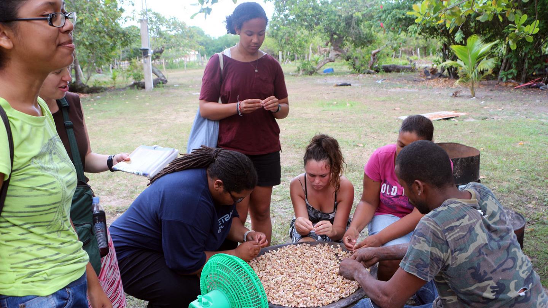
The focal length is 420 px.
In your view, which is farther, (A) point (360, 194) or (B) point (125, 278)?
(A) point (360, 194)

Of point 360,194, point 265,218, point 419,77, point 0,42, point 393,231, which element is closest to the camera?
point 0,42

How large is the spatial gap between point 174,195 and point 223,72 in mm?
1168

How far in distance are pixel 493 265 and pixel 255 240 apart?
1375mm

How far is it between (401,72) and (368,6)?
4.75 meters

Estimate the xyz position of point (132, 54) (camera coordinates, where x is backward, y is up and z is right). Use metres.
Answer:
(-19.72, 4.67, -6.65)

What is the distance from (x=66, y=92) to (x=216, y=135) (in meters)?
1.11

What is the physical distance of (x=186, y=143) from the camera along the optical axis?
7.33 m

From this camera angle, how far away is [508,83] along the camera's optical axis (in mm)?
14070

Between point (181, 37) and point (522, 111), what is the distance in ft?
51.9

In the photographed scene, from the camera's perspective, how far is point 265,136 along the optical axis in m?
3.18

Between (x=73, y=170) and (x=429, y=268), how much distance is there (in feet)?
4.72

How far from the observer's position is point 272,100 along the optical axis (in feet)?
9.95

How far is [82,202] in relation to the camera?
6.05 feet

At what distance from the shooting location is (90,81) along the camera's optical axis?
781 inches

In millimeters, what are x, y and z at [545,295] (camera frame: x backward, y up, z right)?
(-1870, -631, 1207)

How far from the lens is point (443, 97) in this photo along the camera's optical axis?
1209 cm

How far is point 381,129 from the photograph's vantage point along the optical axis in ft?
26.5

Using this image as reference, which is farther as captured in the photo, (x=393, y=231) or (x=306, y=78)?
(x=306, y=78)

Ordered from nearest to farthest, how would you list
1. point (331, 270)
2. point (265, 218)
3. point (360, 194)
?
point (331, 270) < point (265, 218) < point (360, 194)

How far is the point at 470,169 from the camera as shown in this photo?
324cm

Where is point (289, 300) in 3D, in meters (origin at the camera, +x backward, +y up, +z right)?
(-2.14, -0.74, 0.08)

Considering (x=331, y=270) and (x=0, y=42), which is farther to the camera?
(x=331, y=270)
